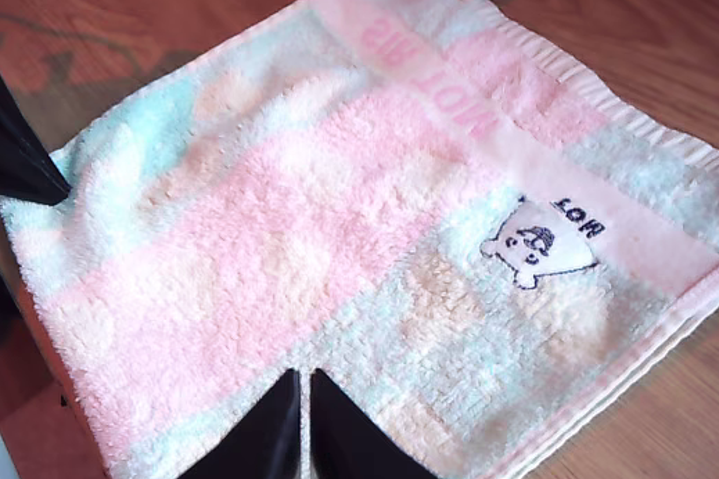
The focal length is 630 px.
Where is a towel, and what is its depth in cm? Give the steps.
Position in the image: (385, 191)
Edge pixels: (93, 431), (630, 106)
Apparent size = sqrt((630 - 93)^2 + (431 - 106)^2) = 628 px
Real size ≈ 24.1 cm
Depth = focal length * real size / apparent size = 630 * 24.1 / 628 = 24.2 cm
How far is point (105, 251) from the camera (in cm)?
26.5
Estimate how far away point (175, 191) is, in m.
0.274
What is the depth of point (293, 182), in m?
0.268
